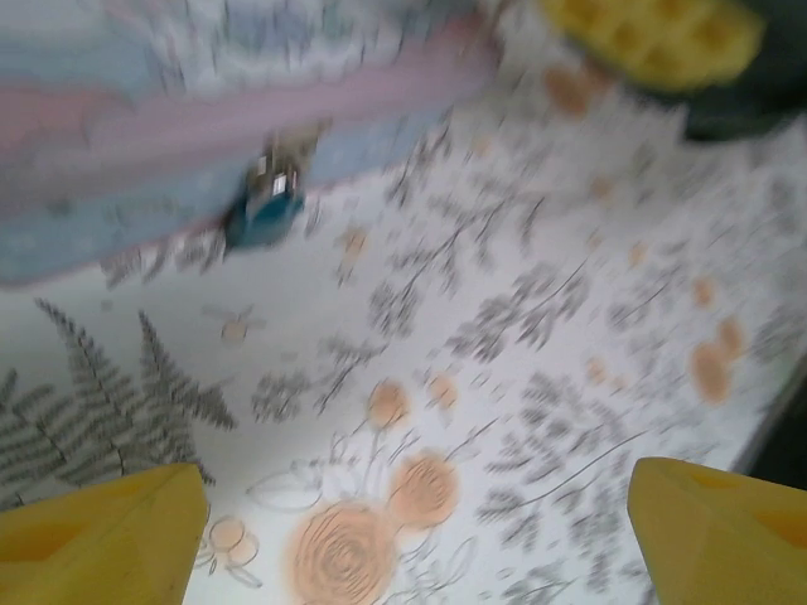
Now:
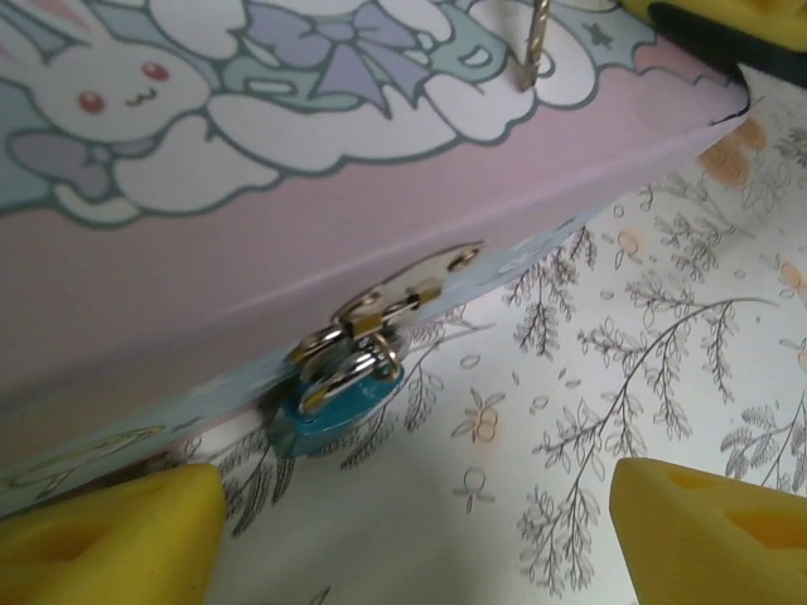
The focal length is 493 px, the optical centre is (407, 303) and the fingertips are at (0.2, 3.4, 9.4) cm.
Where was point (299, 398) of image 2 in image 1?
[246, 203]
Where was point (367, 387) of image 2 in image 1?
[282, 204]
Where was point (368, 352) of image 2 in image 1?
[282, 172]
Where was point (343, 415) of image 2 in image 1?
[269, 221]
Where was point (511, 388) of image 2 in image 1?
[376, 223]
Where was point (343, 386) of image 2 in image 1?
[269, 198]
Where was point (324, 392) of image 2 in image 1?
[259, 200]
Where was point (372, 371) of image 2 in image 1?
[284, 190]
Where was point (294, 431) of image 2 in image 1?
[241, 228]
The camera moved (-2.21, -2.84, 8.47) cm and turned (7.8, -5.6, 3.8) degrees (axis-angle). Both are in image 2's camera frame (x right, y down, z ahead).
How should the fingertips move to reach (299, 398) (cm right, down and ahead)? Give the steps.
Same point in image 1: (246, 203)
Lens distortion: small
With the camera's turn undone = (246, 203) rotated by (-7.8, 5.6, -3.8) degrees = (296, 282)
Shift in y = 282 - 398 = -116 px
Pixels from centre = 282 - 303 = -21 px
Depth = (focal length × move down - pixels from centre × move ahead) / shift = (493 × (-2.84) - (-21) × 8.47) / (-116) = (-1400.12 - (-177.87)) / (-116) = -1222.25 / (-116) = 10.5 cm
Right of the camera = (x - centre x) × depth / focal length = (299 - 407) × 10.5 / 493 = -2.3 cm
Down from the camera = (y - centre y) × depth / focal length = (398 - 303) × 10.5 / 493 = 2.0 cm
Offset = (right, down, depth) - fingertips = (-2.3, 2.0, 10.5) - (0.2, 3.4, 9.4) = (-2.5, -1.4, 1.1) cm
Between the fingers? no
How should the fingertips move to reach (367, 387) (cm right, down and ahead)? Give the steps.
Same point in image 1: (282, 204)
Lens distortion: small
With the camera's turn undone = (282, 204) rotated by (-7.8, 5.6, -3.8) degrees = (330, 280)
Shift in y = 280 - 387 = -107 px
Pixels from centre = 280 - 303 = -23 px
Depth = (focal length × move down - pixels from centre × move ahead) / shift = (493 × (-2.84) - (-23) × 8.47) / (-107) = (-1400.12 - (-194.81)) / (-107) = -1205.31 / (-107) = 11.3 cm
Right of the camera = (x - centre x) × depth / focal length = (367 - 407) × 11.3 / 493 = -0.9 cm
Down from the camera = (y - centre y) × depth / focal length = (387 - 303) × 11.3 / 493 = 1.9 cm
Offset = (right, down, depth) - fingertips = (-0.9, 1.9, 11.3) - (0.2, 3.4, 9.4) = (-1.1, -1.5, 1.9) cm
Between the fingers? no
